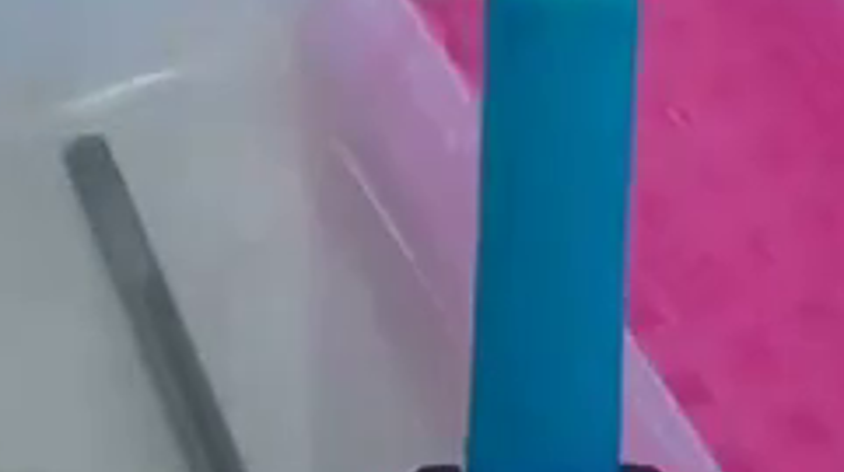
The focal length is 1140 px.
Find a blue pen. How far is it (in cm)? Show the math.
Position in the image: (565, 1)
Edge pixels: (473, 353), (620, 357)
Span in the image = √((620 - 473)² + (357 - 353)²) = 147 px
Real span ≈ 1.2 cm
Distance from the camera = focal length · real span / span in the image = 1140 · 1.2 / 147 = 9.3 cm
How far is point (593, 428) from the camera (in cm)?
9.4
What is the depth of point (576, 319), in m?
0.093
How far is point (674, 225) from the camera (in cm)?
22.4
